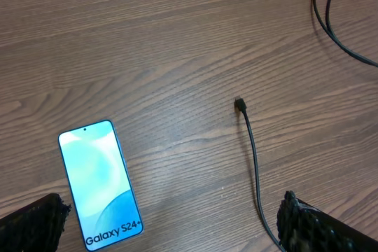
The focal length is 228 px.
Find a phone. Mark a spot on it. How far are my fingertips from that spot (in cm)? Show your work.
Where the fingertips would meet: at (172, 206), depth ~ 9.5 cm
Phone: at (98, 183), depth ~ 29.4 cm
Forward = object depth - fingertip depth = 29.4 - 9.5 = 19.9 cm
Right of the fingertips ~ -9.7 cm
Down from the fingertips ~ 4.1 cm
Total distance = sqrt(forward**2 + right**2 + down**2) = sqrt(19.9**2 + (-9.7)**2 + 4.1**2) = 22.5 cm
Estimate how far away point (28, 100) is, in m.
0.314
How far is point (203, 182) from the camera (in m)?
0.323
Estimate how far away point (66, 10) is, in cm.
35.2
